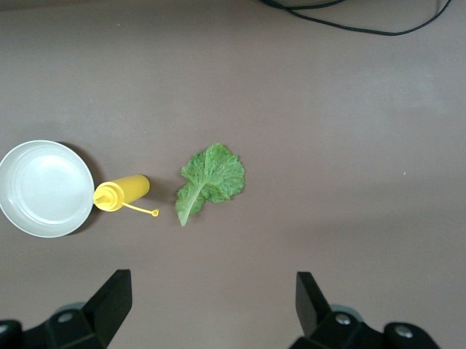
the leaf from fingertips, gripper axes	3 centimeters to the left, 2 centimeters up and 40 centimeters forward
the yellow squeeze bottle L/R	Left
